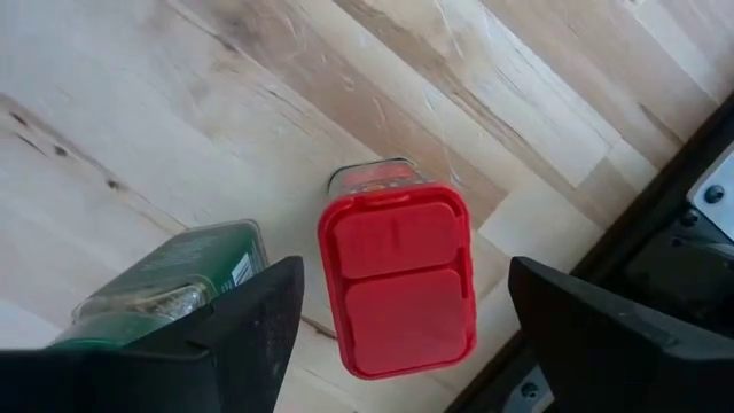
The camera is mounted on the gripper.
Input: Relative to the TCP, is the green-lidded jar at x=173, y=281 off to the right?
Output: no
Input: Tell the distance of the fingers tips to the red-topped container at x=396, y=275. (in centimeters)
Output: About 0.9 cm from the red-topped container at x=396, y=275.
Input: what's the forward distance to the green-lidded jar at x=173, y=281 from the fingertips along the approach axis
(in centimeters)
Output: Close to 0.9 cm.
